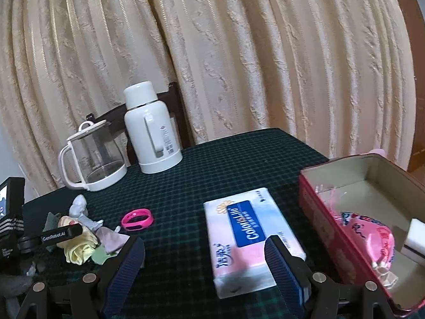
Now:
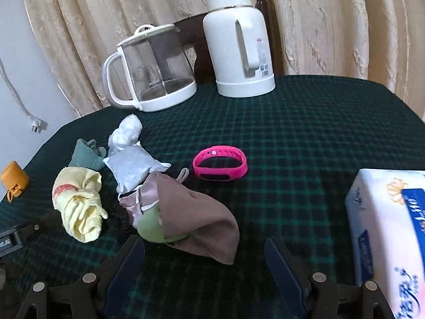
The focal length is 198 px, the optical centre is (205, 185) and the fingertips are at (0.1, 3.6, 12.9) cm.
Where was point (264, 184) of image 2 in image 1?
[162, 226]
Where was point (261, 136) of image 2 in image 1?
[164, 198]
